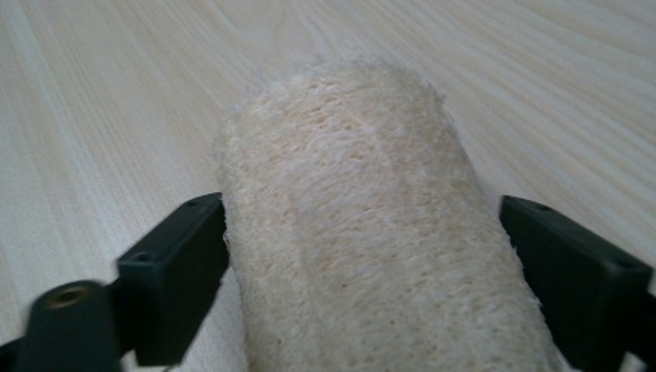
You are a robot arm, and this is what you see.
**Question:** Please report the distance between the lens and the sponge located at (364, 225). Measure in cm. Answer in JSON.
**Answer:** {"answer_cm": 5.9}

**Question:** From where this photo was taken, how far away is pixel (30, 113), in cm? Answer in JSON.
**Answer:** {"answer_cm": 14.7}

**Question:** Looking at this photo, what's the depth of pixel (65, 332), in cm? Answer in JSON.
**Answer:** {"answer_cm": 5.0}

**Question:** How far off is pixel (201, 247) from whoever took this picture, in cm? Answer in JSON.
**Answer:** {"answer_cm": 7.6}

**Question:** Quick one: depth of pixel (164, 166), in cm? Answer in JSON.
**Answer:** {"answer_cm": 13.2}

**Question:** How far is it from pixel (65, 332) over to pixel (30, 113), in cm? Answer in JSON.
**Answer:** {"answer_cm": 14.4}

